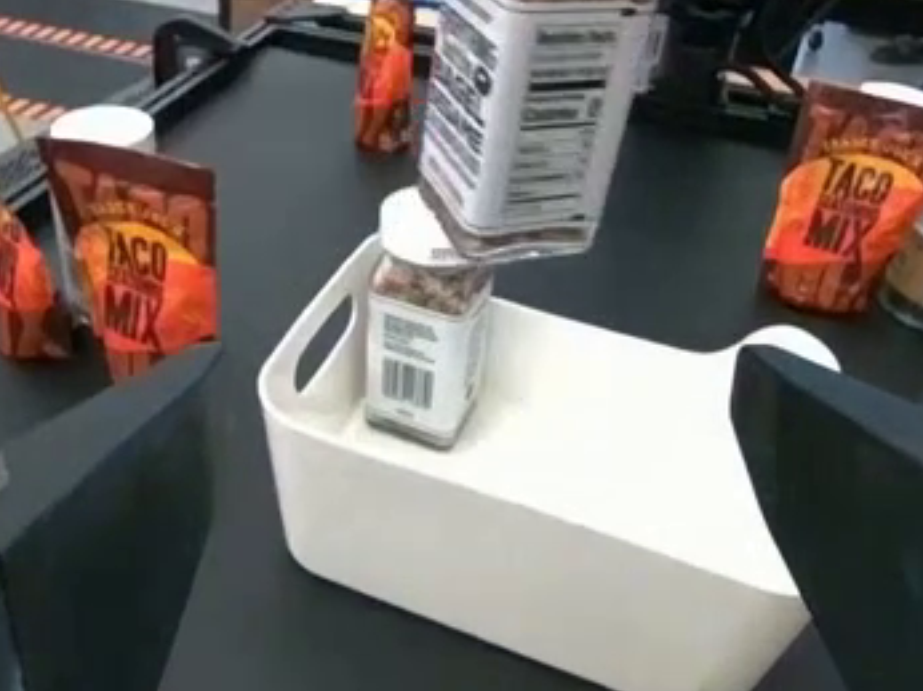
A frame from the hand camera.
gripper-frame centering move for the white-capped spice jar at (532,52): Right: 2 cm, then up: 3 cm
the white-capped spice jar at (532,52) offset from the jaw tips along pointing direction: 12 cm
